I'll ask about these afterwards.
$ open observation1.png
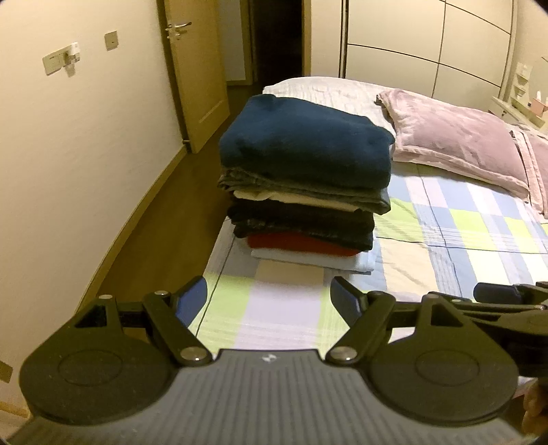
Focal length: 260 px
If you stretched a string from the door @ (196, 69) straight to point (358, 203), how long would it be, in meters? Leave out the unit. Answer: 1.70
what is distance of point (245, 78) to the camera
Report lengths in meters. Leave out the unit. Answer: 2.92
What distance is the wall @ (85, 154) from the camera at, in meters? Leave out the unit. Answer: 0.92
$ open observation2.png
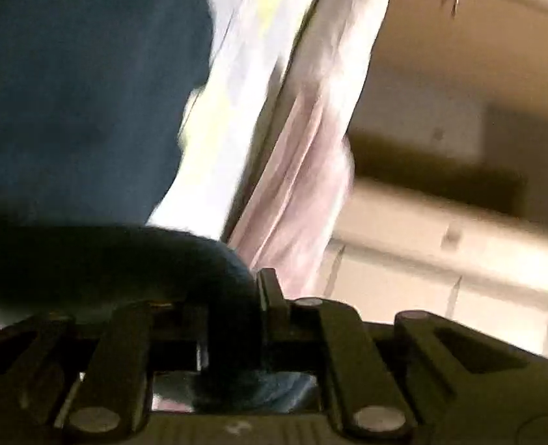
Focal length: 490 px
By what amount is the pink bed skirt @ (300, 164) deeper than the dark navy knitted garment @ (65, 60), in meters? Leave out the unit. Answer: 0.68
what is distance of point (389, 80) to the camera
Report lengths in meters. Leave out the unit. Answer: 3.48
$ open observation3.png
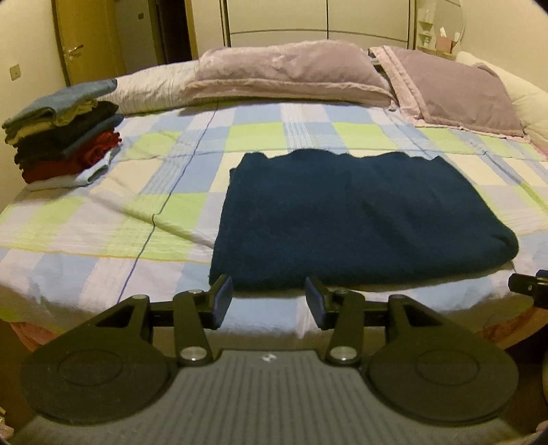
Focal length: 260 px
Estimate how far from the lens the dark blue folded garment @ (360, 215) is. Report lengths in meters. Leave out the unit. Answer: 0.32
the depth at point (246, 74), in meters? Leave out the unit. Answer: 0.74
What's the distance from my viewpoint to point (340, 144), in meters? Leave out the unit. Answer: 0.59
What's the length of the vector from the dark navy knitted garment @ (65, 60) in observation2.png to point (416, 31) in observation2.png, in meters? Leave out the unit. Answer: 2.53
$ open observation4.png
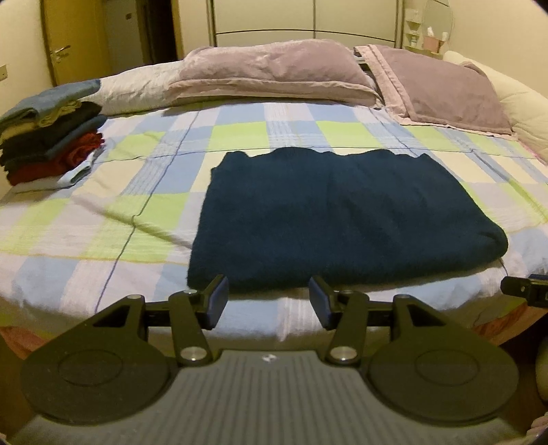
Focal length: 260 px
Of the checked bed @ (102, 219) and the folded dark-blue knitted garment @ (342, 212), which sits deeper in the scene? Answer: checked bed
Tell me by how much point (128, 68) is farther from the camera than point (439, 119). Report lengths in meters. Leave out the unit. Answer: 1.72
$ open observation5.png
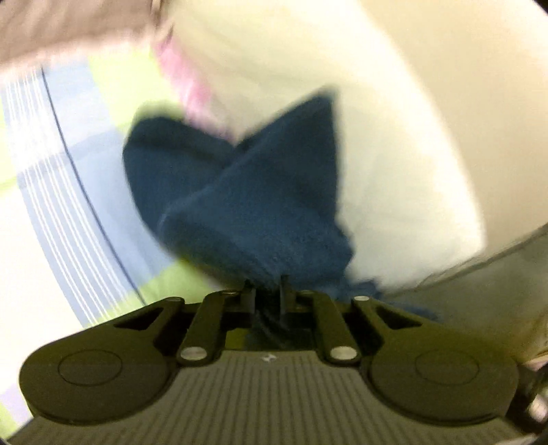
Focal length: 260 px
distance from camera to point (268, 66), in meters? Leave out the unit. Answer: 0.31
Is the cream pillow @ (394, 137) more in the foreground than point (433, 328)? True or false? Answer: False.
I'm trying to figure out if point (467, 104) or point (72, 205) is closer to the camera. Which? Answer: point (72, 205)
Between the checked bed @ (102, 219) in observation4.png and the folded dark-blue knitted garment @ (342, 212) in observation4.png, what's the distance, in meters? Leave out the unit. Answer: 0.38
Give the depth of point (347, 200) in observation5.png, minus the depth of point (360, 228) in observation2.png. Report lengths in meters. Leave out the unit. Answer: -2.06
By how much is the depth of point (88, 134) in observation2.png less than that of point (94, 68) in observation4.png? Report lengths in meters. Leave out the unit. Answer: 1.37
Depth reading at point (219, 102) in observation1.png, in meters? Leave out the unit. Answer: 2.06
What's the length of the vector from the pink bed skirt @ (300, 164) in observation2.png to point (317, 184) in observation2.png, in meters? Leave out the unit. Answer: 0.05
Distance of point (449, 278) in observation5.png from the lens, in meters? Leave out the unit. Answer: 0.31
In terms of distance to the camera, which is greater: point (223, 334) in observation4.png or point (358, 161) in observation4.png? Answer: point (358, 161) in observation4.png
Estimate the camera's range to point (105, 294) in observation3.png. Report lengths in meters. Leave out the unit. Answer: 0.27
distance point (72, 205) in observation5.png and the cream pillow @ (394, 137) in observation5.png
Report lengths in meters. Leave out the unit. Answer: 0.40
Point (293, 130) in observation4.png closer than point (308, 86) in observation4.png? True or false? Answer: True.
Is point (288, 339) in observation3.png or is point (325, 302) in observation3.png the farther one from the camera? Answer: point (288, 339) in observation3.png
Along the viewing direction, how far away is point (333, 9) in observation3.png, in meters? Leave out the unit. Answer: 1.63
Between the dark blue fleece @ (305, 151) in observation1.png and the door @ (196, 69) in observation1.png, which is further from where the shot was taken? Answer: door
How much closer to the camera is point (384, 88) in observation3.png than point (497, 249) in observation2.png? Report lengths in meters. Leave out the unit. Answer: 1.62
